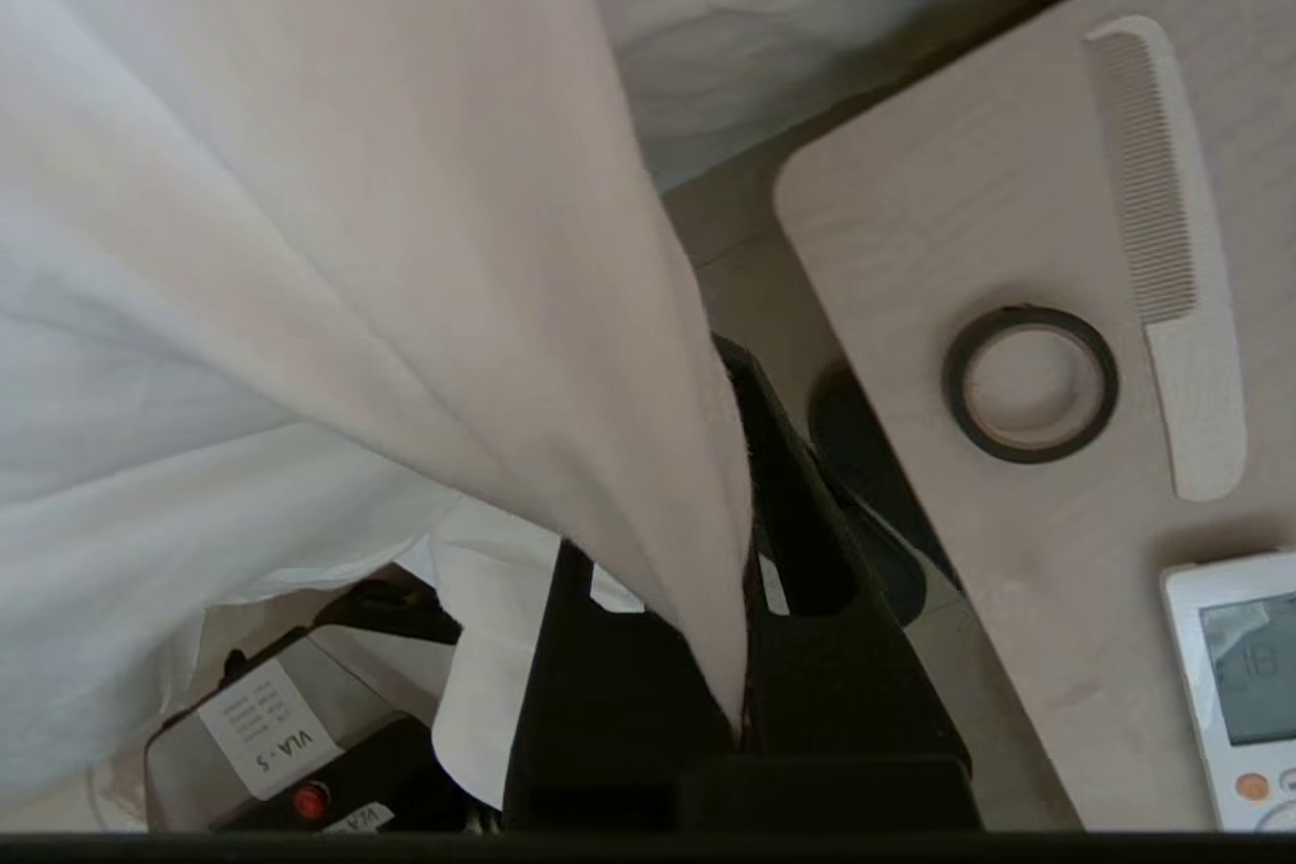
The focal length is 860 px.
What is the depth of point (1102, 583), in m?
0.34
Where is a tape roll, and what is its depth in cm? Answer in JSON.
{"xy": [1028, 383], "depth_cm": 32.5}
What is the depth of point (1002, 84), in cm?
31.0
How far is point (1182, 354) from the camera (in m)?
0.32
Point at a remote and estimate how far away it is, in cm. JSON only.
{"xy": [1276, 688], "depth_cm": 33.2}
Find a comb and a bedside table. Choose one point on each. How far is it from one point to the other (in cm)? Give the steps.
Comb: pixel (1166, 259), depth ≈ 31.2 cm
Bedside table: pixel (961, 180), depth ≈ 31.8 cm
Gap in the image plane ≈ 8.0 cm
Depth gap = 31.8 - 31.2 = 0.6 cm
Distance = √(gap in the image plane² + depth gap²) = √(8.0² + 0.6²) = 8.0 cm
